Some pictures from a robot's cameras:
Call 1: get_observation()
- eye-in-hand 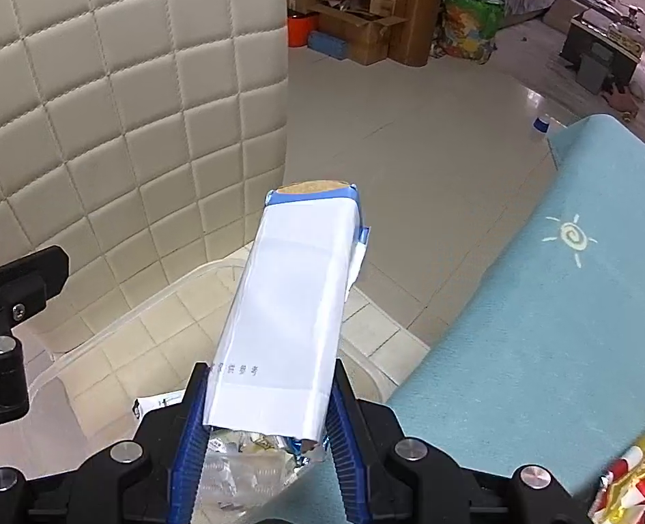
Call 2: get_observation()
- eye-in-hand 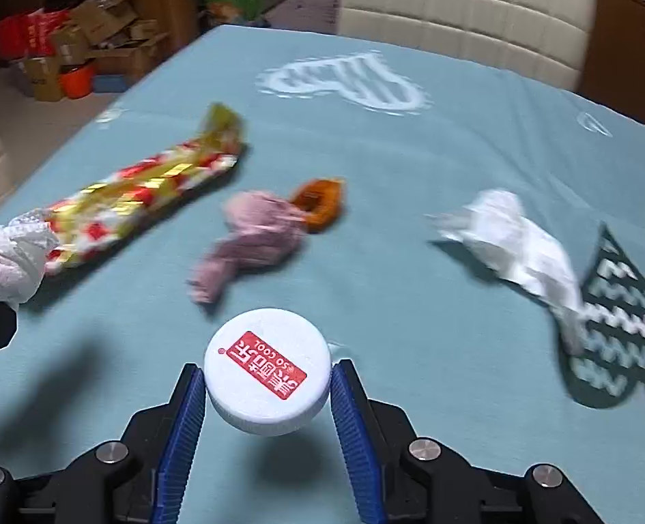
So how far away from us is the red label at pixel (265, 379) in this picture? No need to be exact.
12 centimetres
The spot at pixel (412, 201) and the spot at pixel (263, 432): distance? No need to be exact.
20 centimetres
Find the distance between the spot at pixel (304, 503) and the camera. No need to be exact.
15 centimetres
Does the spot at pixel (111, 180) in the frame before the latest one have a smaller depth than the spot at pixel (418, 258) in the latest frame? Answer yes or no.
no
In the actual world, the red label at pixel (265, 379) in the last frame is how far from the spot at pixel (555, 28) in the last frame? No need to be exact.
65 centimetres
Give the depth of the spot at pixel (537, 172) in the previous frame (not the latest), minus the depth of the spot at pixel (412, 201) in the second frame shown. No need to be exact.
134 centimetres
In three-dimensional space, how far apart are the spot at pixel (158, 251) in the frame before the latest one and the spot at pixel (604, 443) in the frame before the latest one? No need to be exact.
48 centimetres
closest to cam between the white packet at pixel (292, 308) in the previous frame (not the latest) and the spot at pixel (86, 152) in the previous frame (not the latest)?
the white packet at pixel (292, 308) in the previous frame (not the latest)
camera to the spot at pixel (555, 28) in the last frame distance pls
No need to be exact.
49 centimetres
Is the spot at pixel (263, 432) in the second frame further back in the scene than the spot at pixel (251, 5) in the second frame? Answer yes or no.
no
